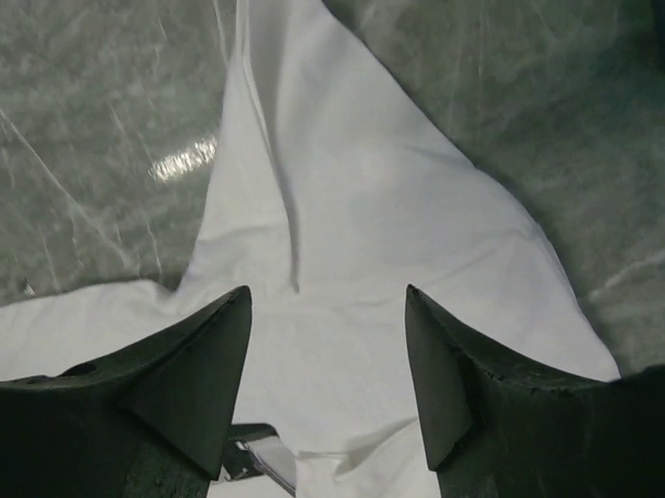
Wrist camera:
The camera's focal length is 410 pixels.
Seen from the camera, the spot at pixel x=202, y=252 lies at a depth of 25.4 centimetres.
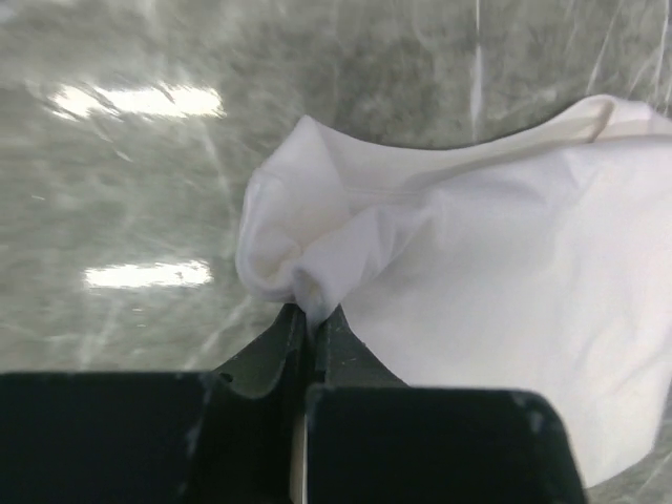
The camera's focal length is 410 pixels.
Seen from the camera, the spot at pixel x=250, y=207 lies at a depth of 18.1 centimetres.
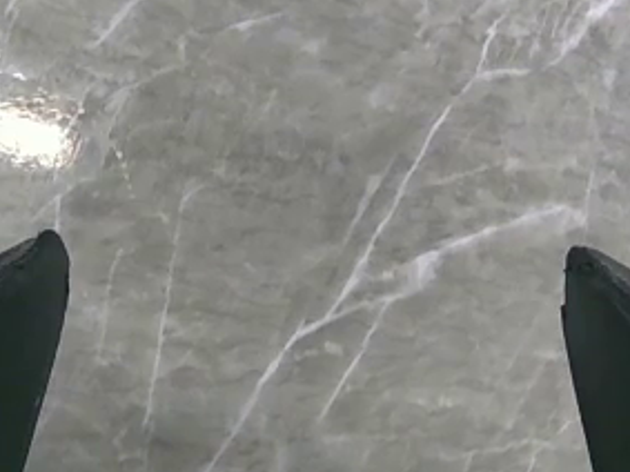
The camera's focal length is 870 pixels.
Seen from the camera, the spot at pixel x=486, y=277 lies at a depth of 40.5 centimetres.
